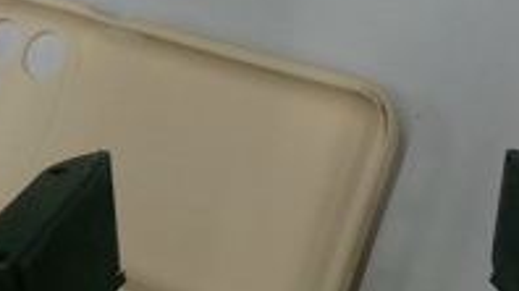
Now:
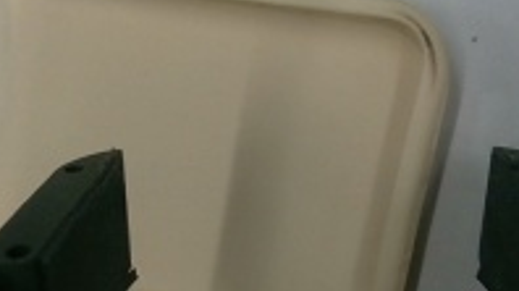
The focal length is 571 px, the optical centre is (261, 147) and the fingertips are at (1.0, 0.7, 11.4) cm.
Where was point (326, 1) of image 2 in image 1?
[316, 74]
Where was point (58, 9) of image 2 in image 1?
[120, 55]
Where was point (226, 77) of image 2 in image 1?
[235, 120]
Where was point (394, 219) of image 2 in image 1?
[347, 234]
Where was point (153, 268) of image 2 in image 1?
[153, 253]
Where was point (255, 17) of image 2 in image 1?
[264, 79]
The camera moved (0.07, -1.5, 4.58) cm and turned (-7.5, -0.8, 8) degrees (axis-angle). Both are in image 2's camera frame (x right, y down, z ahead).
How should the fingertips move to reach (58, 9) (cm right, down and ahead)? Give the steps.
In image 1: (120, 55)
Lens distortion: small
With the camera's turn undone = (120, 55) rotated by (7.5, 0.8, -8) degrees = (108, -2)
Shift in x = 108 - 58 = 50 px
Pixels from centre = 108 - 261 = -153 px
Depth = (focal length · move right - pixels from centre · move ahead) / shift = (571 · 0.07 - (-153) · 4.58) / 50 = (39.97 - (-700.74)) / 50 = 740.71 / 50 = 14.8 cm
Right of the camera = (x - centre x) · depth / focal length = (58 - 261) · 14.8 / 571 = -5.3 cm
Down from the camera = (y - centre y) · depth / focal length = (9 - 147) · 14.8 / 571 = -3.6 cm
From the fingertips = (right, down, depth) - fingertips = (-5.3, -3.6, 14.8) - (1.0, 0.7, 11.4) = (-6.3, -4.3, 3.4) cm
Would the fingertips close on that exact spot? no
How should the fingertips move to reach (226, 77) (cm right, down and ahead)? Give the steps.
In image 1: (235, 120)
Lens distortion: small
With the camera's turn undone = (235, 120) rotated by (7.5, 0.8, -8) degrees = (234, 48)
Shift in y = 48 - 77 = -29 px
Pixels from centre = 48 - 147 = -99 px
Depth = (focal length · move down - pixels from centre · move ahead) / shift = (571 · (-1.5) - (-99) · 4.58) / (-29) = (-856.5 - (-453.42)) / (-29) = -403.08 / (-29) = 13.9 cm
Right of the camera = (x - centre x) · depth / focal length = (226 - 261) · 13.9 / 571 = -0.9 cm
Down from the camera = (y - centre y) · depth / focal length = (77 - 147) · 13.9 / 571 = -1.7 cm
From the fingertips = (right, down, depth) - fingertips = (-0.9, -1.7, 13.9) - (1.0, 0.7, 11.4) = (-1.9, -2.4, 2.5) cm
Would the fingertips close on that exact spot? no
